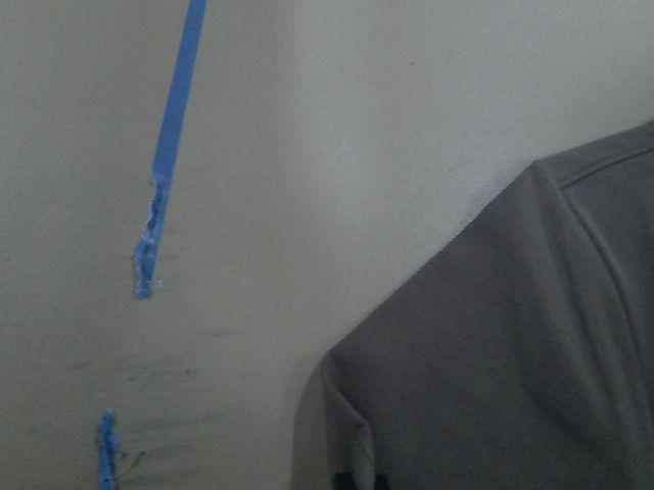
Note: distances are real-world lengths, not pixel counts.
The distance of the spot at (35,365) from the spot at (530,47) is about 298 mm.
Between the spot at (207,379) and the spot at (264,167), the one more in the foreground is the spot at (207,379).
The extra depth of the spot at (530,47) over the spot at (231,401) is 99 mm.
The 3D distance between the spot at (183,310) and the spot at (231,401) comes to 42 mm.
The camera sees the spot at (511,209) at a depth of 227 mm.
